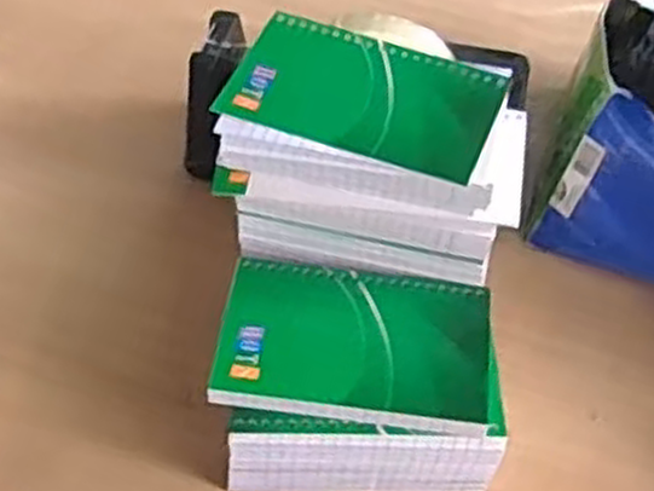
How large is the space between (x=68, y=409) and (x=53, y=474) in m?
0.040

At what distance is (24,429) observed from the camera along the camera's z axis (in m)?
0.513

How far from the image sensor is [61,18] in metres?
0.740

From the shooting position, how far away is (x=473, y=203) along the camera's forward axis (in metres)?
0.446

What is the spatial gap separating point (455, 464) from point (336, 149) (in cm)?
16.4

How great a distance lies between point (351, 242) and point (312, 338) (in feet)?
0.196

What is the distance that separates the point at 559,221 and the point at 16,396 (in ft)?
1.074

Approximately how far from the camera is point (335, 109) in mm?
463

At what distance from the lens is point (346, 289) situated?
48.5 centimetres

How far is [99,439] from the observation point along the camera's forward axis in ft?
1.675

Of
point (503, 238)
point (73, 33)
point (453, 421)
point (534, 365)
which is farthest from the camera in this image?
point (73, 33)

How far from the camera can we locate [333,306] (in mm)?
477

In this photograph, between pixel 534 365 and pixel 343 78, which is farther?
pixel 534 365

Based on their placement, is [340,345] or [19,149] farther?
[19,149]

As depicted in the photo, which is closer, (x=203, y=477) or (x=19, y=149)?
(x=203, y=477)

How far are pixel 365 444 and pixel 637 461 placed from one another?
0.520ft

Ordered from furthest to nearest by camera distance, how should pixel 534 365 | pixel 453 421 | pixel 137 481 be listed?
pixel 534 365 → pixel 137 481 → pixel 453 421

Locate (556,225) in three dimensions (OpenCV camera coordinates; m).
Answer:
(0.138, -0.012, 0.572)

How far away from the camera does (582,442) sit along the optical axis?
51.9 centimetres

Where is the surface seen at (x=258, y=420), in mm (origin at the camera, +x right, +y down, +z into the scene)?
(-32, 81, 446)

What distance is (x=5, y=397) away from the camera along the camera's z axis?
527 mm

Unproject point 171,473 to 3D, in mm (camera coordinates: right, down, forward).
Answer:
(-81, 118, 497)

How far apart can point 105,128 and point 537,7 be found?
0.359 m
